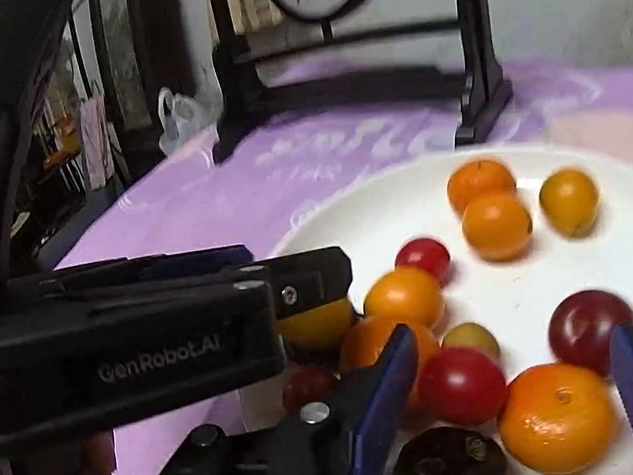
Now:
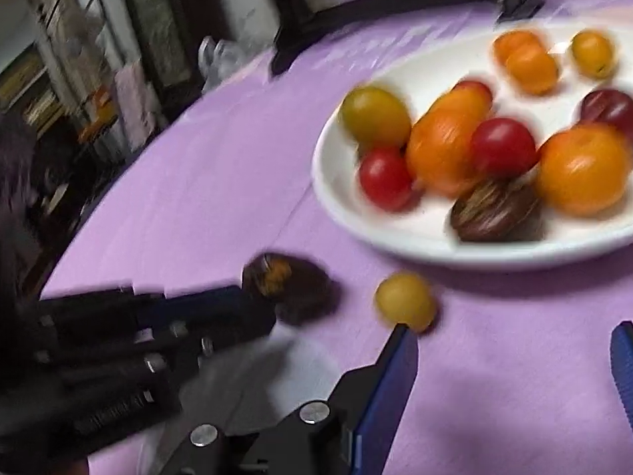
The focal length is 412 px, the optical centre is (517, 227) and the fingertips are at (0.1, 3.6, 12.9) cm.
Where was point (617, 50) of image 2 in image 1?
[598, 195]
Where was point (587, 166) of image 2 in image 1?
[566, 434]
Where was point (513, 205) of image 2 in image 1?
out of view
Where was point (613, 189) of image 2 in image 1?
[597, 452]
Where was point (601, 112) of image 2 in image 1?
[583, 333]
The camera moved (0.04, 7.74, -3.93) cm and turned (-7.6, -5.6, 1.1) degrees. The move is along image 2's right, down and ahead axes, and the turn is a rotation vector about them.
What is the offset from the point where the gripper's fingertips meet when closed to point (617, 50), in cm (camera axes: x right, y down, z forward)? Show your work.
Match in image 1: (598, 195)
Lens distortion: too large to triangulate
Depth by eye ≈ 28.7 cm
Right of the camera ≈ 7.6 cm
Down from the camera ≈ -13.5 cm
From the fingertips = (right, down, depth) - fingertips = (7.6, -13.5, 28.7) - (0.1, 3.6, 12.9) = (7.5, -17.1, 15.8) cm
Would the fingertips close on that exact spot? no
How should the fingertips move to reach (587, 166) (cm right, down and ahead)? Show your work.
Match in image 1: (566, 434)
Lens distortion: too large to triangulate
Depth by eye ≈ 17.0 cm
Right of the camera = (x - centre x) * depth / focal length = (587 - 517) * 17.0 / 412 = 2.9 cm
Down from the camera = (y - centre y) * depth / focal length = (166 - 227) * 17.0 / 412 = -2.5 cm
From the fingertips = (right, down, depth) - fingertips = (2.9, -2.5, 17.0) - (0.1, 3.6, 12.9) = (2.8, -6.1, 4.1) cm
Would the fingertips close on that exact spot? no
